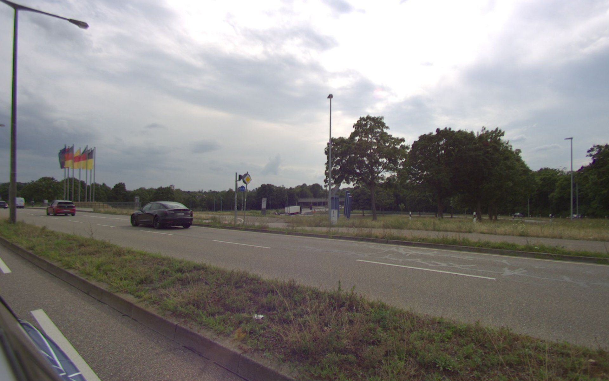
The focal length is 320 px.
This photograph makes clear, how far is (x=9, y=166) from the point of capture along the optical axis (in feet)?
45.8

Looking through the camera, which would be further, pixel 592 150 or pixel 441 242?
pixel 592 150

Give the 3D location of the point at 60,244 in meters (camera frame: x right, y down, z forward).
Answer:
(-6.43, 1.44, 8.51)

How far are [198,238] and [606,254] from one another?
1291 centimetres

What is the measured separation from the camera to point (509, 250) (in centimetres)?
943

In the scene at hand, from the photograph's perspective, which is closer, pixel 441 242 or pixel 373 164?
pixel 441 242

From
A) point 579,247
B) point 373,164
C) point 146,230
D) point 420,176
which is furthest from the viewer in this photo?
point 420,176

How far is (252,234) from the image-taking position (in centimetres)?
1512

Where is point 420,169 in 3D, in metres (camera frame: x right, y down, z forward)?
(13.72, -2.20, 35.91)

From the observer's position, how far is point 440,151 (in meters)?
38.6

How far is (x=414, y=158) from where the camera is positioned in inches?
1462

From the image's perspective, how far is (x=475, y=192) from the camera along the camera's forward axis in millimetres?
44667

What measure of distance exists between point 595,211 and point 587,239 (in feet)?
275

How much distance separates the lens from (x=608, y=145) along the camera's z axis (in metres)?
32.5

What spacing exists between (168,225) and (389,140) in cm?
2279

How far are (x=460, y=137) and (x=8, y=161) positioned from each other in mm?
37438

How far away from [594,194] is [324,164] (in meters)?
71.0

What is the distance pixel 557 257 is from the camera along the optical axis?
28.8 ft

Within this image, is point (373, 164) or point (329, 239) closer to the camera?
point (329, 239)

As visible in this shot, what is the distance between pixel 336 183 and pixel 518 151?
28040mm

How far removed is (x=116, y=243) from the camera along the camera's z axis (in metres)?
10.3

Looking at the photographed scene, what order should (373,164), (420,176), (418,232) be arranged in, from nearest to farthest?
(418,232) → (373,164) → (420,176)

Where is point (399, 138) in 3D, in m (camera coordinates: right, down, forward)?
(9.91, -4.86, 31.33)
